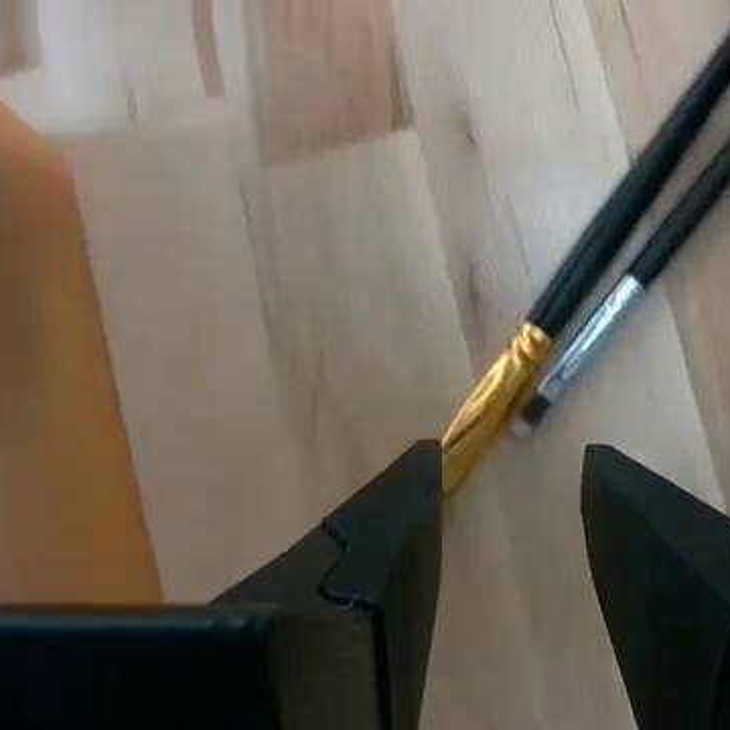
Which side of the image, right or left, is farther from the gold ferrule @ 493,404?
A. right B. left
B

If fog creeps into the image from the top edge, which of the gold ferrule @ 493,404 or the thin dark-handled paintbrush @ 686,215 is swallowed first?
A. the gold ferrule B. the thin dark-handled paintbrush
B

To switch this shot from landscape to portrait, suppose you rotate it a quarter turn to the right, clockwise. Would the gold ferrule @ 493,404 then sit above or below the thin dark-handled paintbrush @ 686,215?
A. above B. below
A

